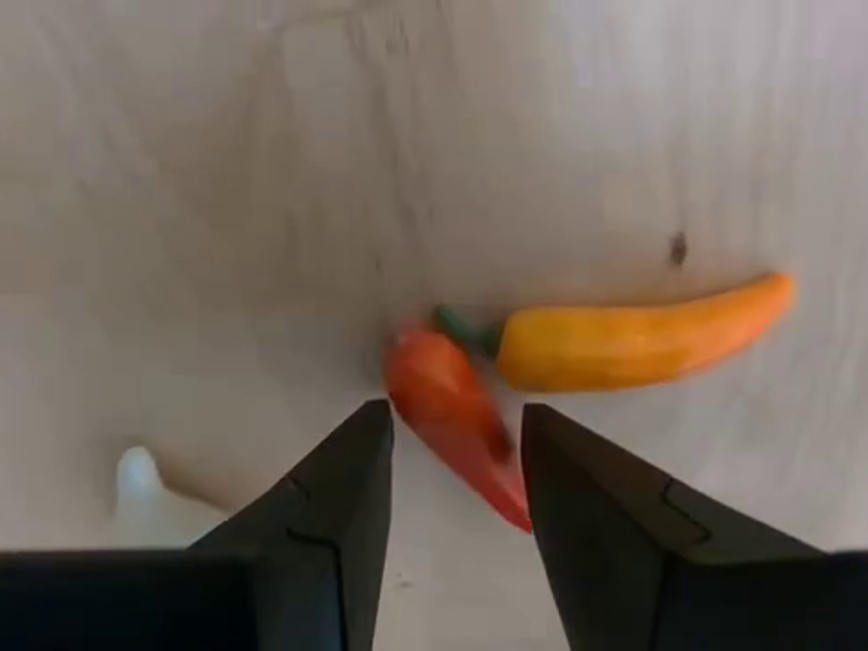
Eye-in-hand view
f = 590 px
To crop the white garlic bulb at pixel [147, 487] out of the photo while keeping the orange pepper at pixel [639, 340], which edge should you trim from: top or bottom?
Bottom
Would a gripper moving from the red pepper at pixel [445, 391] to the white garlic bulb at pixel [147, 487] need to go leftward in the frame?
Yes
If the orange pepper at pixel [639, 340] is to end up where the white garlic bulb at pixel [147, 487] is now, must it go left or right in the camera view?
Left
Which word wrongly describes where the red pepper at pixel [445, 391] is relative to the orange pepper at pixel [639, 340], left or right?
Right
